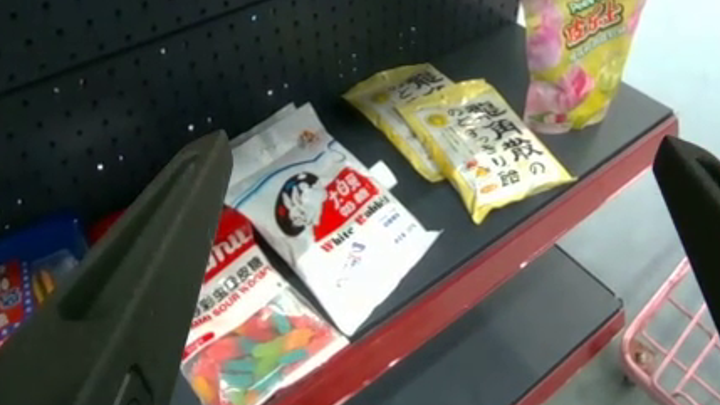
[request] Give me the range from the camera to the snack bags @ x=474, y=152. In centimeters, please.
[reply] 59.8 cm.
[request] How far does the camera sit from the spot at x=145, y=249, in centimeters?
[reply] 9.4 cm.
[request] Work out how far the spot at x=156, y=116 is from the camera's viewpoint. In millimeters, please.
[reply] 583 mm.
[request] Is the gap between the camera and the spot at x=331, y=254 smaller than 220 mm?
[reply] No.
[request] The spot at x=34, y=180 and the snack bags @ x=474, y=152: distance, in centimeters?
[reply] 44.3 cm.
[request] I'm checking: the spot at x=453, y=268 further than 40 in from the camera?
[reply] No.
